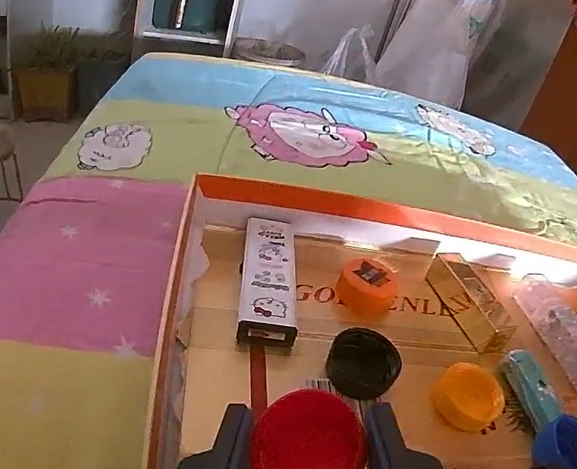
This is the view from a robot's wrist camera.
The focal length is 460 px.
Can you tell how far point column 203, row 8 is from the camera in meters? No need to be exact.
Answer: 1.4 m
What distance separates point column 370, row 64 from the camera in meters? No need to be exact.
Answer: 1.2 m
Any idea how far point column 286, row 106 is from point column 503, row 143 in meters? No need to be exact.
Answer: 0.3 m
Determine whether point column 503, row 143 is positioned at a distance of less than 0.7 m from the camera. Reply YES or NO.
Answer: YES
Which is closer to the camera if you compare point column 286, row 106 and point column 73, row 112?
Answer: Point column 286, row 106
